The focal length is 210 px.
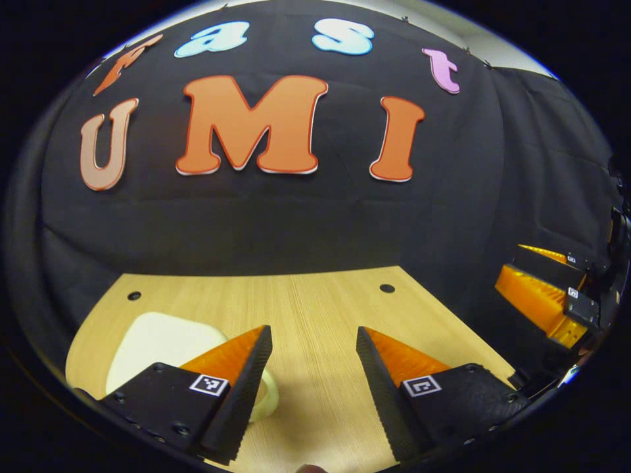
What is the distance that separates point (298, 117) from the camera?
48.7cm

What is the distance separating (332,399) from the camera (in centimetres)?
31.5

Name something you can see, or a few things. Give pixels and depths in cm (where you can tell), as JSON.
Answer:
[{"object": "cream suitcase", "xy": [158, 341]}, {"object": "worktop", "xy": [317, 309], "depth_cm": 60.5}]

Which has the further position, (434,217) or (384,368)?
(434,217)

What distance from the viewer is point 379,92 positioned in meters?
0.476

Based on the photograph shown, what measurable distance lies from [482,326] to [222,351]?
1.108 m

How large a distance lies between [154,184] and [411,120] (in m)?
0.827

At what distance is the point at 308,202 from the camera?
64.0 cm

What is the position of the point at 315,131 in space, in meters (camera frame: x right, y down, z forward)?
(-0.001, -0.335, 0.521)

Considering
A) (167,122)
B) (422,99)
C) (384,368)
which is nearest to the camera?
(384,368)

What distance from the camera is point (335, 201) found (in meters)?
0.657

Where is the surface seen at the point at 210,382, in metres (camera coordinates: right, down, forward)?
(-0.047, 0.073, 0.063)

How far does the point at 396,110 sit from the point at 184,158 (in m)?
0.646

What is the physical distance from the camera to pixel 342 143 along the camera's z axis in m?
0.558

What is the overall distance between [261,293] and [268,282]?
70 millimetres

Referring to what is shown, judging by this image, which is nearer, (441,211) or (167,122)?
(167,122)

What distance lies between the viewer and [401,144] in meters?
0.568

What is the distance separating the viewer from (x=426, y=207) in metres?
0.661
